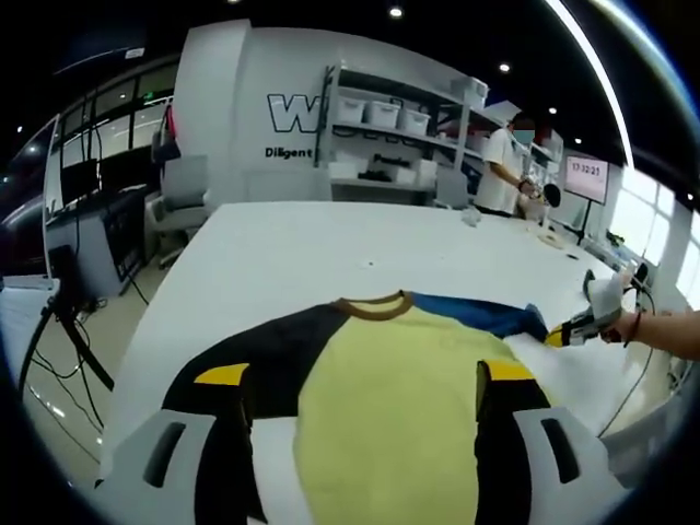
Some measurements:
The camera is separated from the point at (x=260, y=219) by 29.5 in.
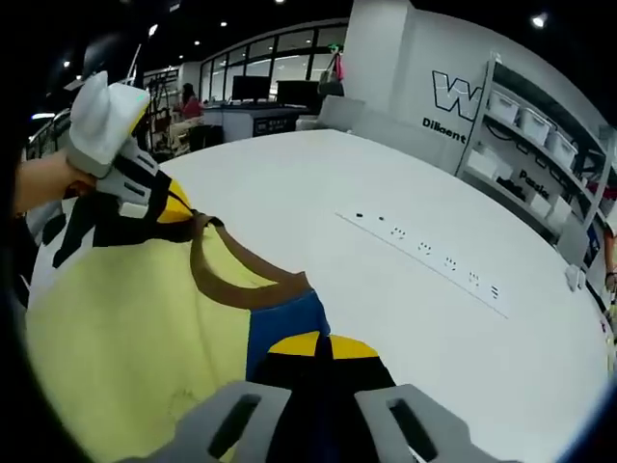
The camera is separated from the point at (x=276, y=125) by 73.0 in.
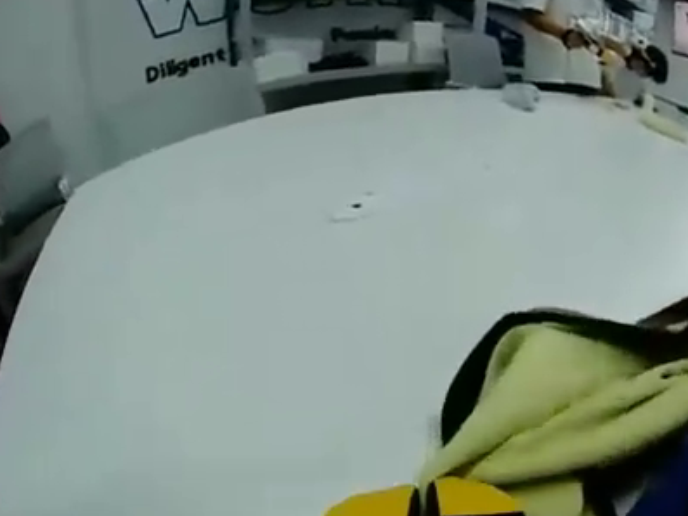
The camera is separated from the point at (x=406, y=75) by 102.1 in.
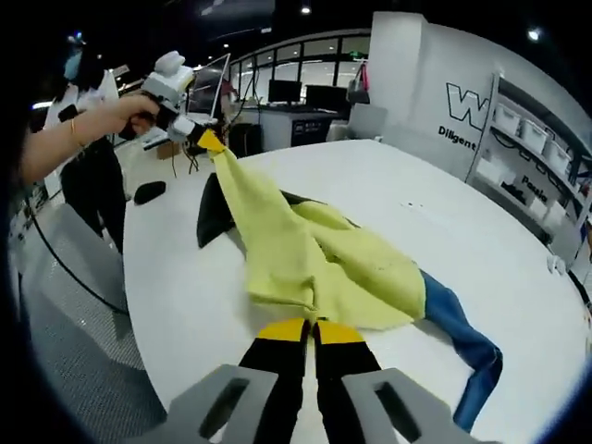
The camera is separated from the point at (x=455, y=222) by 15.9 in.
